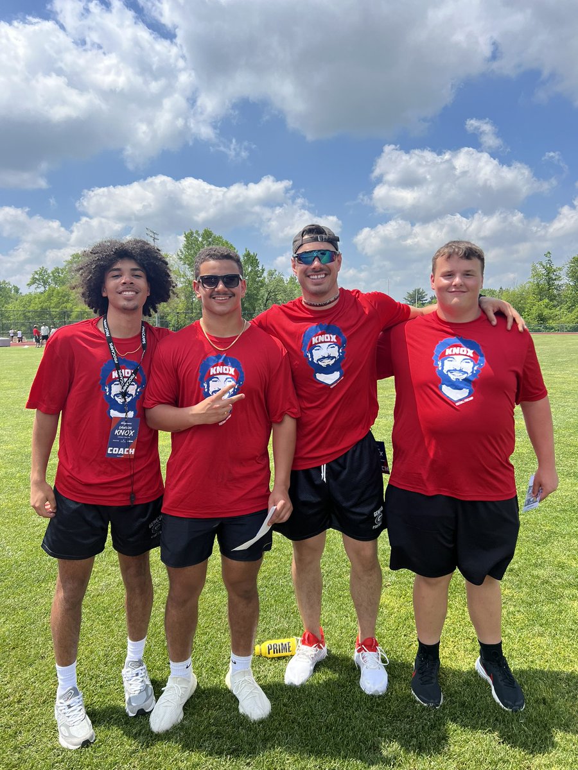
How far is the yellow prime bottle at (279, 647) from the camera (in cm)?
293.4
